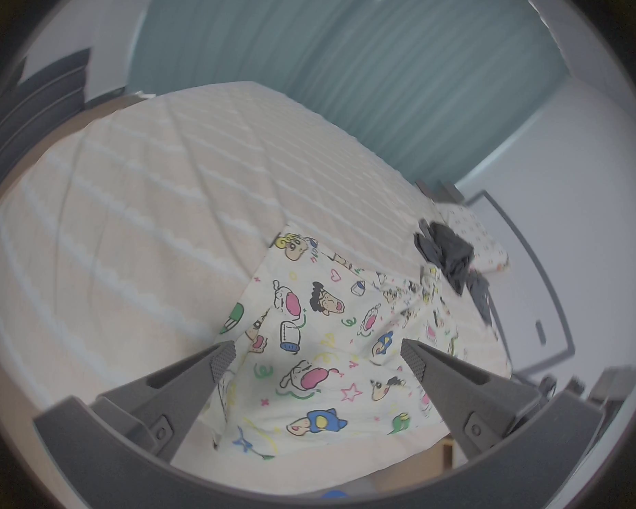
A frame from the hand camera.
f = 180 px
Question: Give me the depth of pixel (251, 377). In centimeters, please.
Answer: Approx. 14.1 cm

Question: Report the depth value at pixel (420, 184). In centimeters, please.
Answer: Approx. 157.7 cm

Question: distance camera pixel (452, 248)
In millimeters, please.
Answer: Approx. 560 mm

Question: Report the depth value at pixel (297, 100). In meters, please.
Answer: Approx. 1.059 m

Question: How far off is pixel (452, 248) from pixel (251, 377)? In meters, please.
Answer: Approx. 0.713 m

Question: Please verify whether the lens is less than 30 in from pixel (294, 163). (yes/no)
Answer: Yes

